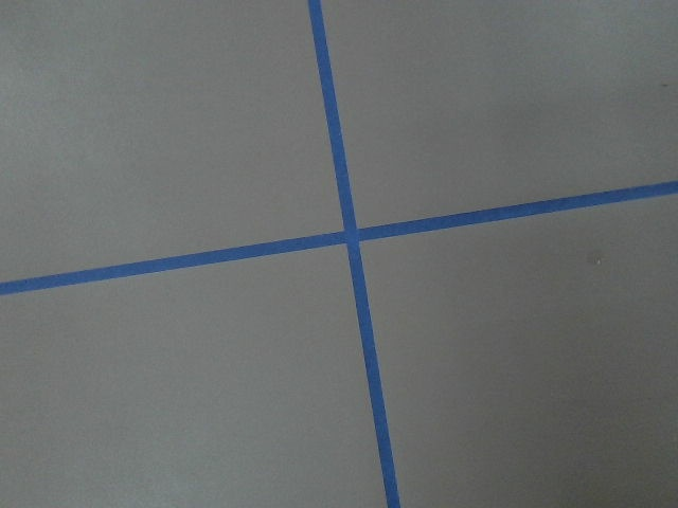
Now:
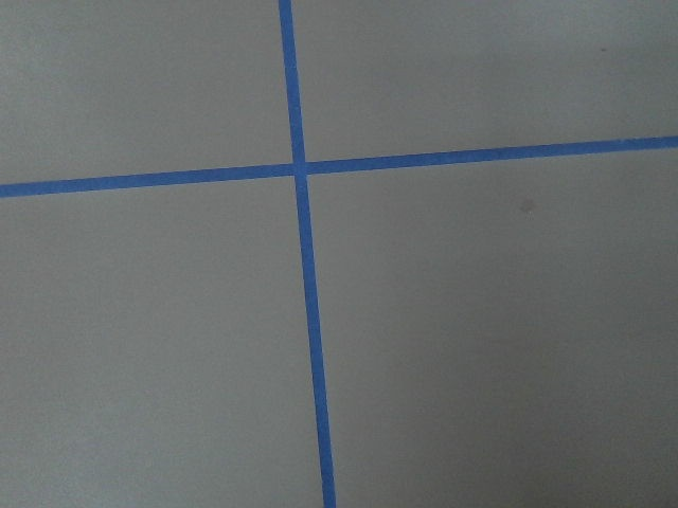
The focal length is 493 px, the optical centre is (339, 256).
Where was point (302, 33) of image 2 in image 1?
[345, 99]
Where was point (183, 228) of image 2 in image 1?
[239, 303]
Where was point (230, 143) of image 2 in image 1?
[280, 216]
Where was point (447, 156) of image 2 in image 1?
[504, 211]
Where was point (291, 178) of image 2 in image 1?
[343, 246]
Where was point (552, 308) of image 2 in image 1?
[631, 364]
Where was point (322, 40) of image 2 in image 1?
[366, 105]
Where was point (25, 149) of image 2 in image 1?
[85, 237]
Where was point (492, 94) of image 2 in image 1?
[547, 143]
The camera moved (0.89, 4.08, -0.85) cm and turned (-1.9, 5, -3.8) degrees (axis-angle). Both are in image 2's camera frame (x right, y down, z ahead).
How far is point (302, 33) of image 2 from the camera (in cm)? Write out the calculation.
Same point in image 1: (345, 99)
Lens distortion: small
With the camera's turn undone = (345, 99) rotated by (1.9, -5, 3.8) degrees = (313, 80)
Parallax in y = 80 - 33 = 47 px
Pixels from centre = 80 - 256 = -176 px
Depth = (focal length * move down - pixels from centre * move ahead) / parallax = (493 * 4.08 - (-176) * (-0.85)) / 47 = (2011.44 - 149.6) / 47 = 1861.84 / 47 = 39.6 cm
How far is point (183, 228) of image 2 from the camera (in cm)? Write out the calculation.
Same point in image 1: (239, 303)
Lens distortion: small
With the camera's turn undone = (239, 303) rotated by (1.9, -5, 3.8) degrees = (191, 279)
Parallax in y = 279 - 228 = 51 px
Pixels from centre = 279 - 256 = 23 px
Depth = (focal length * move down - pixels from centre * move ahead) / parallax = (493 * 4.08 - 23 * (-0.85)) / 51 = (2011.44 - (-19.55)) / 51 = 2030.99 / 51 = 39.8 cm
